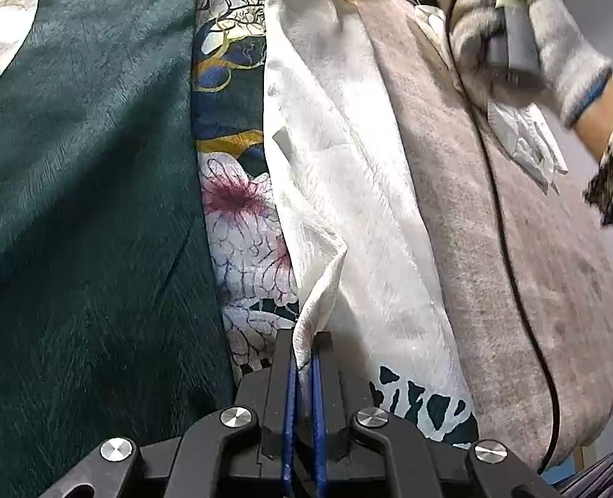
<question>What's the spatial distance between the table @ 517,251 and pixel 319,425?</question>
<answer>around 25.8 cm</answer>
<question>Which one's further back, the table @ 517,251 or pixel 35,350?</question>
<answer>the table @ 517,251</answer>
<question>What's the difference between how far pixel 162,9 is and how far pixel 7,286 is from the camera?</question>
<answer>around 8.4 cm</answer>
